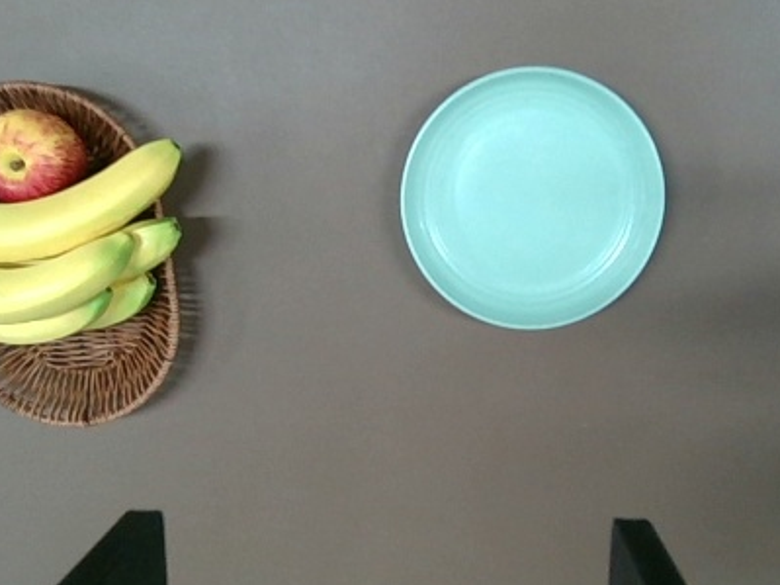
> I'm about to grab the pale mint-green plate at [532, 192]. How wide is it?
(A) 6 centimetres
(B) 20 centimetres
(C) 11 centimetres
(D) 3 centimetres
B
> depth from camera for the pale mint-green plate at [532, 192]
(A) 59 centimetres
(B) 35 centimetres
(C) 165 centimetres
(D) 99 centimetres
A
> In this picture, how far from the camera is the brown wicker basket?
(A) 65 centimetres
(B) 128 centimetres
A
